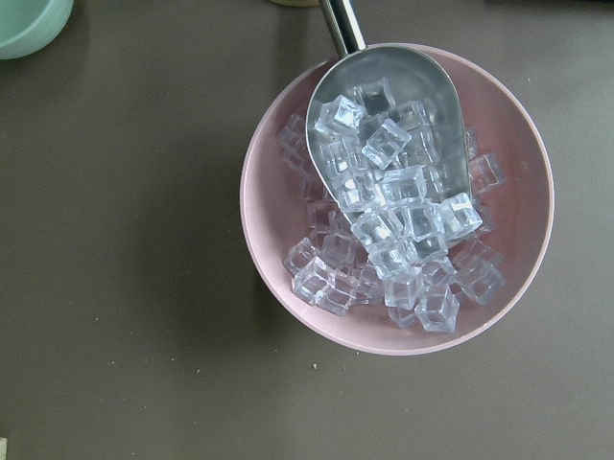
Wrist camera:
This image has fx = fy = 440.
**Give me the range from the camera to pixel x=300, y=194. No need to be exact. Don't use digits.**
thirty-six centimetres

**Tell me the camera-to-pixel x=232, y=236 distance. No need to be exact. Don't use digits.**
thirty-eight centimetres

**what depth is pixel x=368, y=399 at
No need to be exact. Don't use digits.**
thirty-seven centimetres

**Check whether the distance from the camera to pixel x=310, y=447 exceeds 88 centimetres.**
no

